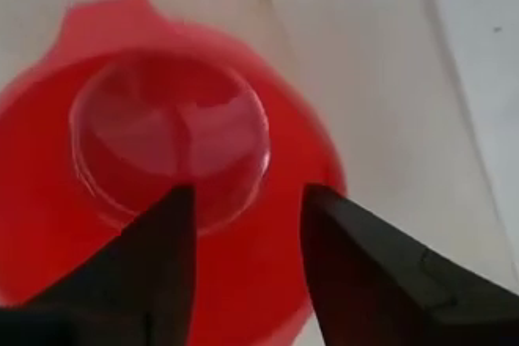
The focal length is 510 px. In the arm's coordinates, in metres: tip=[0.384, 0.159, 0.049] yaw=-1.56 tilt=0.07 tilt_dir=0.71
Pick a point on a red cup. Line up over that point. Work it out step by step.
Red cup: pixel (150, 109)
Spot straight below the gripper: (247, 143)
Offset right in the image ~ -0.028 m
Offset up in the image ~ 0.009 m
Image right, in the arm's axes = (cos(yaw), sin(yaw)) = (cos(-1.56), sin(-1.56)) = (0.011, -1.000)
Image up, in the arm's axes = (-sin(yaw), cos(yaw)) = (1.000, 0.011)
Move = offset right * image right + offset up * image up = -0.028 * (0.011, -1.000) + 0.009 * (1.000, 0.011) = (0.009, 0.028) m
Target = tip + move = (0.384, 0.159) + (0.009, 0.028) = (0.393, 0.187) m
Distance to move = sqrt(0.009**2 + 0.028**2) = 0.029 m
Lined up before the move (within 0.02 m)? 0.029 >= 0.02, so no
